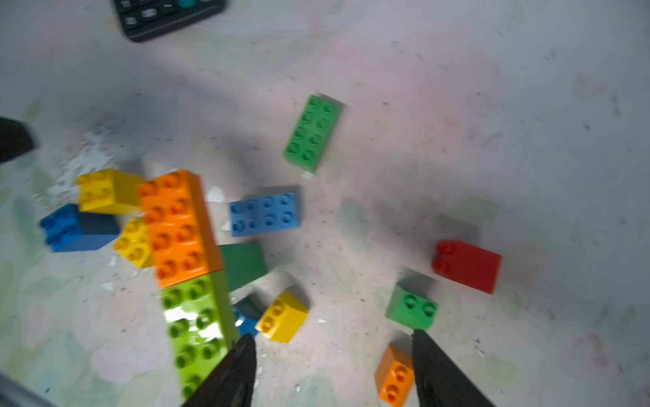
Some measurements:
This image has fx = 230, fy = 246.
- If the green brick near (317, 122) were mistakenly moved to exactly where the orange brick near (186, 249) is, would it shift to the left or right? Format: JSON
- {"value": "left"}
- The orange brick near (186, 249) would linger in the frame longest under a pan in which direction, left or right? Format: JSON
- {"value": "left"}
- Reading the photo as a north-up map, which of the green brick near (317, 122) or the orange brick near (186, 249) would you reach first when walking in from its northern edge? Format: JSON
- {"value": "the green brick"}
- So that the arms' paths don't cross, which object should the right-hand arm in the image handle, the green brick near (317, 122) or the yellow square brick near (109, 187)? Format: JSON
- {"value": "the green brick"}
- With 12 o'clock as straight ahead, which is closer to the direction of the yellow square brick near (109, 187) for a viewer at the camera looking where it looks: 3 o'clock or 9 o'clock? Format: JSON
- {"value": "9 o'clock"}
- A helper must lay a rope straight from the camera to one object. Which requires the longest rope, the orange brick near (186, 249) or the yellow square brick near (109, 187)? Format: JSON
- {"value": "the yellow square brick"}
